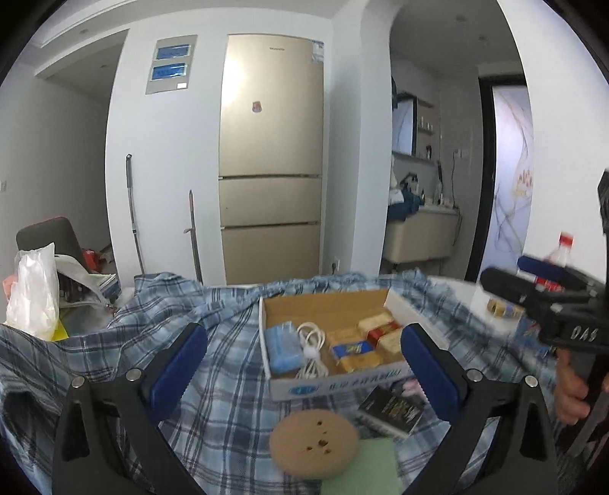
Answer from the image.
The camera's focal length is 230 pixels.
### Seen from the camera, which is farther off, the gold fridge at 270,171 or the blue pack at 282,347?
The gold fridge.

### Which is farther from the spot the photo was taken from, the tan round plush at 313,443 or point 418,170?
Point 418,170.

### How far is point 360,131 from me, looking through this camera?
47.7 in.

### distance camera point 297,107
39.0 in.

